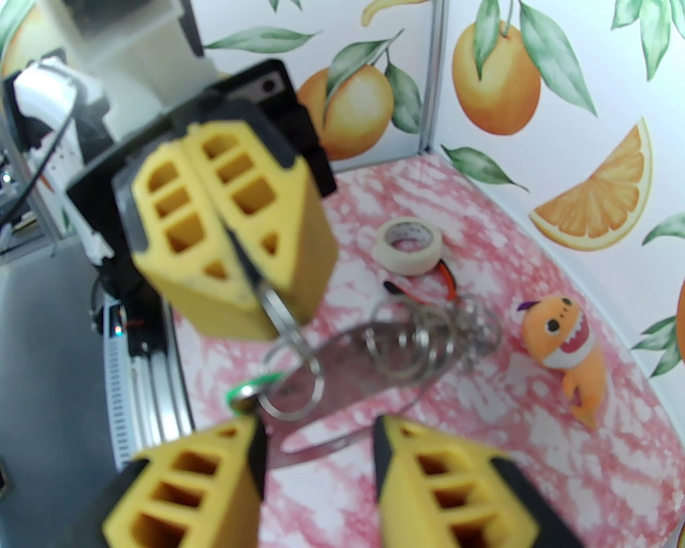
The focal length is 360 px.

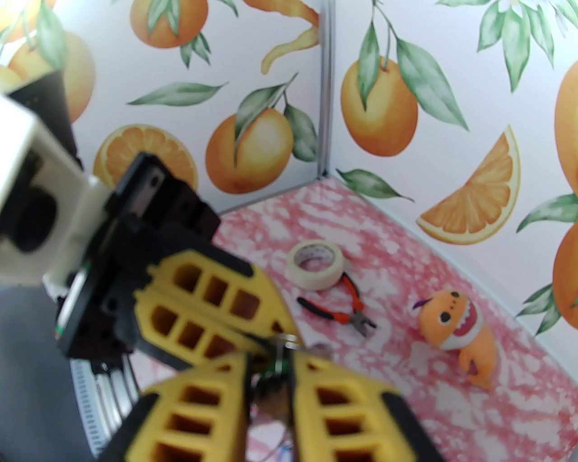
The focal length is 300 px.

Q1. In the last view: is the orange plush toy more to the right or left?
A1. right

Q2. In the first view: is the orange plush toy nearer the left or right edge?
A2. right

